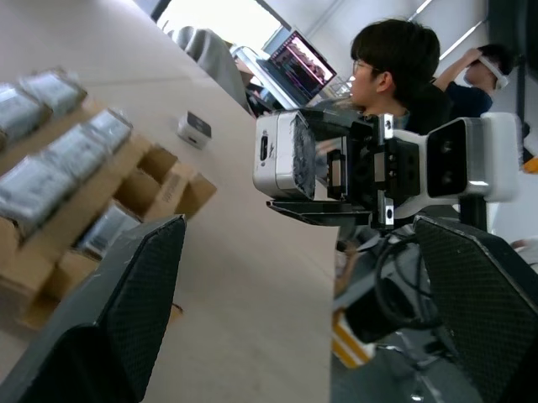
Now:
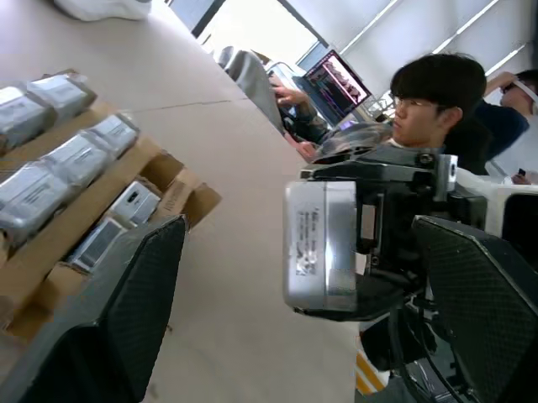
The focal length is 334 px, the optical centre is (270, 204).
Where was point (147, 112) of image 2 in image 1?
[98, 84]
